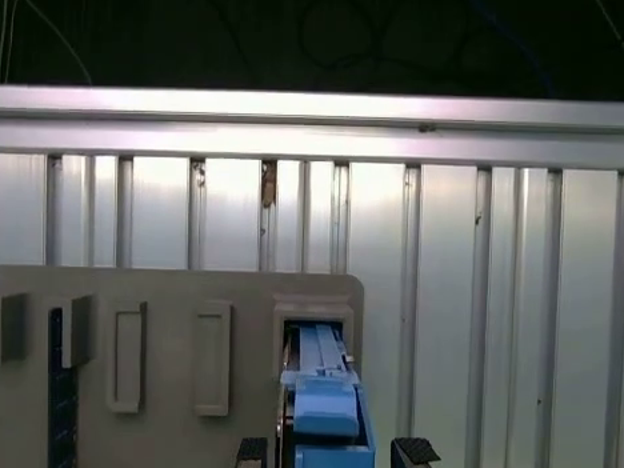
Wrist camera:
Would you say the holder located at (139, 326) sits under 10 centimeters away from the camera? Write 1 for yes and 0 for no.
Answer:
0
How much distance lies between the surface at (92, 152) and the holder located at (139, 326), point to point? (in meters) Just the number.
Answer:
0.101
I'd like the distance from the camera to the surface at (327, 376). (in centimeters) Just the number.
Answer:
16.1
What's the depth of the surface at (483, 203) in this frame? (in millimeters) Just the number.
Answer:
301
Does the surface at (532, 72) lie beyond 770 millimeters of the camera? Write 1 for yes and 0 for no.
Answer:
1
